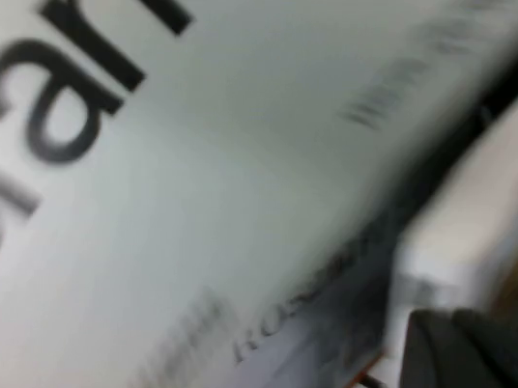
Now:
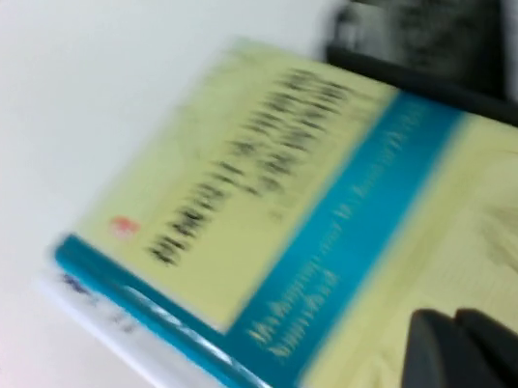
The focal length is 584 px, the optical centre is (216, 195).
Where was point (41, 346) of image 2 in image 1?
out of view
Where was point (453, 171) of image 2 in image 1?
out of view
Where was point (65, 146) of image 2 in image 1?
out of view
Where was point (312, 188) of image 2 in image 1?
out of view
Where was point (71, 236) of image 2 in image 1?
out of view
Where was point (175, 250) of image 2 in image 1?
out of view
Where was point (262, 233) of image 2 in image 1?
out of view
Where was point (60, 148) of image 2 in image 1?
out of view
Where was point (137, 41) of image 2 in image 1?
out of view
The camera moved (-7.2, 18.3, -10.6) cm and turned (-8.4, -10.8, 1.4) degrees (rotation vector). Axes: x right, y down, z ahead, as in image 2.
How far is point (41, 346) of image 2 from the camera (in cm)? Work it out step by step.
Same point in image 1: out of view, so can't triangulate
Depth by eye ≈ 39.1 cm
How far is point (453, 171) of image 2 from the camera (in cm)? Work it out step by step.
Same point in image 1: out of view, so can't triangulate
Depth by eye ≈ 30.1 cm
